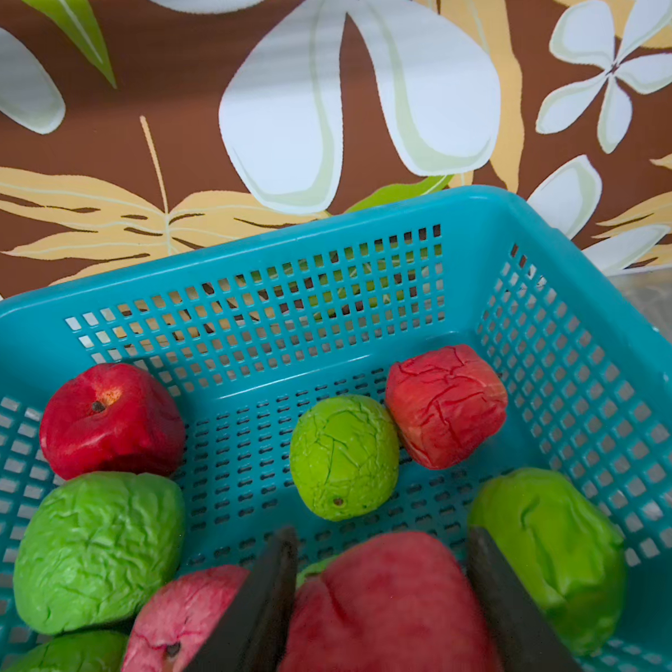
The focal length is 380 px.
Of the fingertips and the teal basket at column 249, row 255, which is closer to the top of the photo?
The teal basket at column 249, row 255
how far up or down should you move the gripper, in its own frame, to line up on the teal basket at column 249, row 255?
Up by 1.0 inches
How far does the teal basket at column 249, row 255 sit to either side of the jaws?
Left by 3.2 inches
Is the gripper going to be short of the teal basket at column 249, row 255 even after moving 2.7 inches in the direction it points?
Yes
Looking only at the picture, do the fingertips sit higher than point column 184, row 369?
No
